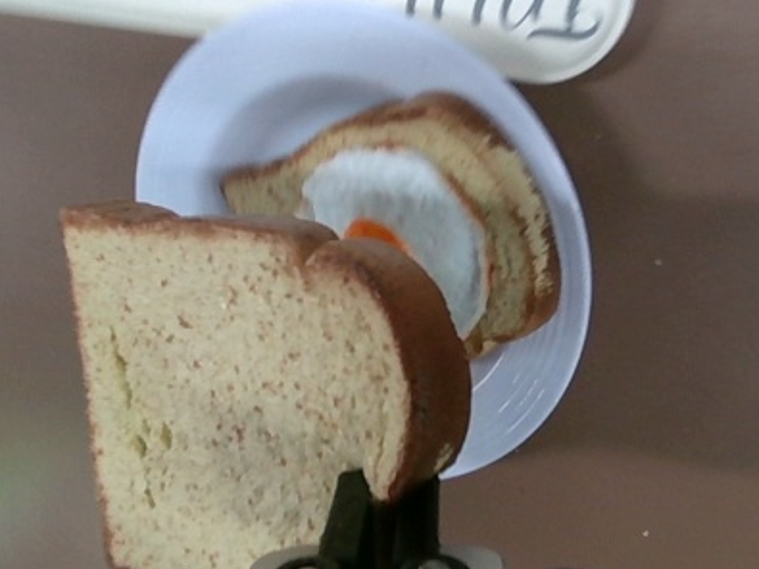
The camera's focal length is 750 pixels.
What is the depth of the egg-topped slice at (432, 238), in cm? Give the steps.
True size ≈ 7.5 cm
Endpoints: (331, 160), (487, 281)
Apparent size = √((487 - 331)² + (281 - 160)²) = 197 px
Distance = focal length × true size / apparent size = 750 × 7.5 / 197 = 28.6 cm
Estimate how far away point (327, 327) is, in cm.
15.8
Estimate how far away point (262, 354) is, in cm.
16.7
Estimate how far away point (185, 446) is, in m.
0.18
